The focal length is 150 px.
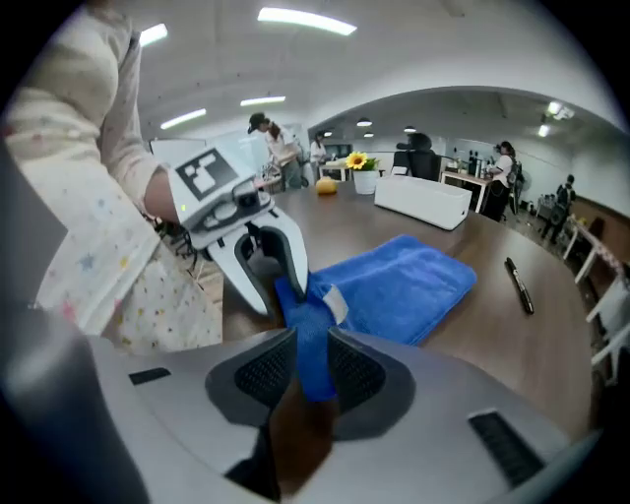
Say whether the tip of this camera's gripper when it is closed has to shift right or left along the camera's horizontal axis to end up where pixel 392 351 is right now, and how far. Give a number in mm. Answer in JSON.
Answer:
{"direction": "right", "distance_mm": 46}

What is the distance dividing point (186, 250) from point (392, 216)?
2769mm

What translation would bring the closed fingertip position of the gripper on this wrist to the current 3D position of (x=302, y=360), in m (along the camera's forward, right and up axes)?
(0.011, -0.003, -0.040)

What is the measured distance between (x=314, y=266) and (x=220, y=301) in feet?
4.445

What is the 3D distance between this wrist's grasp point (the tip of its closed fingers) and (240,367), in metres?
0.056

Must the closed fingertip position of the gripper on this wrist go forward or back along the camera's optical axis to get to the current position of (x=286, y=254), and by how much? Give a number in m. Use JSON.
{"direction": "forward", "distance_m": 0.048}

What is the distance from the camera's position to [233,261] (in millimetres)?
140

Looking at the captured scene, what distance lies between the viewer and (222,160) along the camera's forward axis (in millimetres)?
128

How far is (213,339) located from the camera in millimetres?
175

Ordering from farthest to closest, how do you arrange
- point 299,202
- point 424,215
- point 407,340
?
point 299,202 > point 424,215 > point 407,340

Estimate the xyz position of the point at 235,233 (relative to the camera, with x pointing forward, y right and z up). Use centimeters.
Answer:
(14.9, -8.5, 2.5)

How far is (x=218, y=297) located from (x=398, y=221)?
1.516 m

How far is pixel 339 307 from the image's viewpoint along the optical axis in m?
0.151

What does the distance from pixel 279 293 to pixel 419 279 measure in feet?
0.595

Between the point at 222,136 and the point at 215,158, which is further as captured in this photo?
the point at 222,136

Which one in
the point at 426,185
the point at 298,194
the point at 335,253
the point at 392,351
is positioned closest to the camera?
the point at 392,351

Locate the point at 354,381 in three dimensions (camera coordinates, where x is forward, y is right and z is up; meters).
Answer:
(0.067, 0.023, -0.070)

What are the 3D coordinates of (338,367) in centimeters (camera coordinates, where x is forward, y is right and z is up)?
(8.3, 1.5, -7.2)

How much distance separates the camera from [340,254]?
0.258m

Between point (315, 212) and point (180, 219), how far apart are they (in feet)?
1.273

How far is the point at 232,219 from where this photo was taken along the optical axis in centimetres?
14.4

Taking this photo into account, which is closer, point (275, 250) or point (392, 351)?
point (392, 351)

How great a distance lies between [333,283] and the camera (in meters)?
0.186

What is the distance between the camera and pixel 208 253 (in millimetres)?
154

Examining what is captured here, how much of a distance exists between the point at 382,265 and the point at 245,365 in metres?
0.201

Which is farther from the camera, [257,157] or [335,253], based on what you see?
[257,157]

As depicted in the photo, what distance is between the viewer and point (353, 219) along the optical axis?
0.384 m
